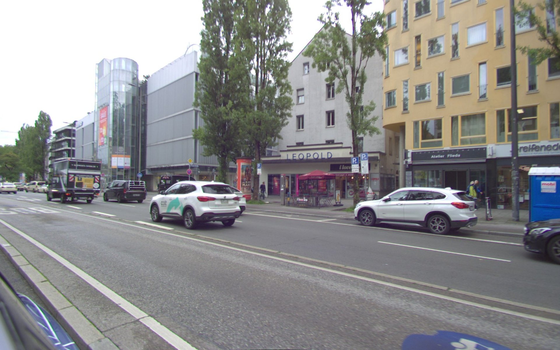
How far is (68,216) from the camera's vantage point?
12.7 m

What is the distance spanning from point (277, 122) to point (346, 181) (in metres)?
13.9

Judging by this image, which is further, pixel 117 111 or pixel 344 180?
pixel 117 111

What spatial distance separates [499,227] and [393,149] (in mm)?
23416

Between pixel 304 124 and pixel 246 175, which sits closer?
pixel 246 175

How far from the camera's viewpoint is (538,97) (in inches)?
660

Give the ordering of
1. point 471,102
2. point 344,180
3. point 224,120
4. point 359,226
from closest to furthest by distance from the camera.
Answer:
point 359,226
point 471,102
point 224,120
point 344,180

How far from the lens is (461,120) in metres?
19.6

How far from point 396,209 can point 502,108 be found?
12747 millimetres

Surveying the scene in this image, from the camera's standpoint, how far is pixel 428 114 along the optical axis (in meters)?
20.9

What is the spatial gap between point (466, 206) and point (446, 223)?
853 mm

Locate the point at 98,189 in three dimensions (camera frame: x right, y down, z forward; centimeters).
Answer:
(-1325, 111, 2176)

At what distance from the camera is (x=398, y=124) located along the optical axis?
911 inches

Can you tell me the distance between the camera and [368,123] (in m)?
18.0

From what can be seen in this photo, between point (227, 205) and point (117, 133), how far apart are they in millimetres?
49773

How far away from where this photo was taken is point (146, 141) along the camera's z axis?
177 ft

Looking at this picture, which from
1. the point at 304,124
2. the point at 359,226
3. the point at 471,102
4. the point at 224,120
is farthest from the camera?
the point at 304,124

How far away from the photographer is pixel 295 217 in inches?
609

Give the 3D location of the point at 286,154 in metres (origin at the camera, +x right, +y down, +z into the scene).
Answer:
(1.25, -2.21, 33.21)

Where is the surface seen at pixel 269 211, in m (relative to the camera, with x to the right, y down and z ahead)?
(-0.37, 2.35, 18.52)

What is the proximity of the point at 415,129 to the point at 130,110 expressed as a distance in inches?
1893

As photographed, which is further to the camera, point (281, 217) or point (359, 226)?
point (281, 217)

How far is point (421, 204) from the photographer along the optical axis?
411 inches
